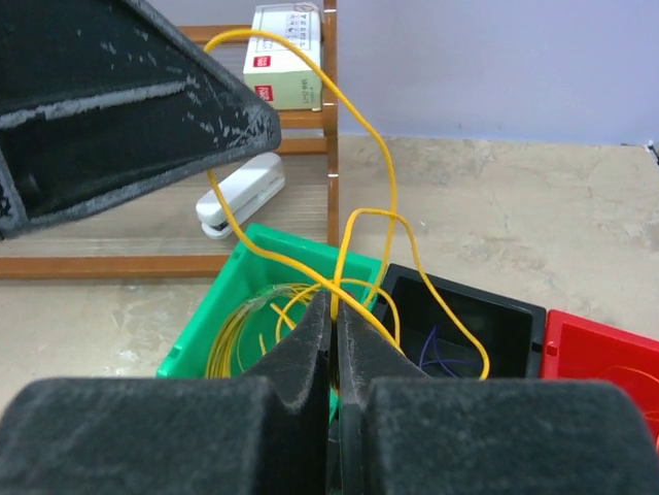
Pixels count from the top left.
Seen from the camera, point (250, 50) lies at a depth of 34 cm.
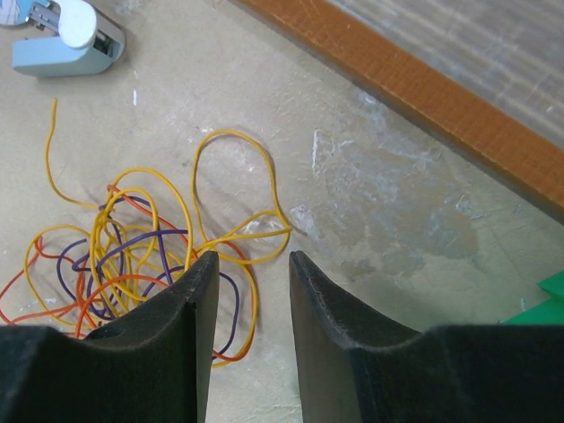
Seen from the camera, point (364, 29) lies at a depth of 18 cm.
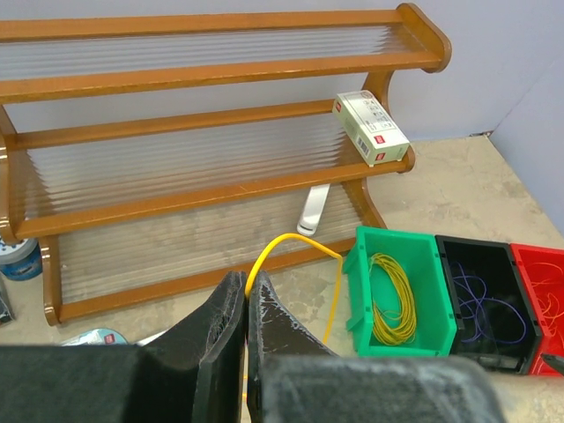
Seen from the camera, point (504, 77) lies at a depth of 72 cm.
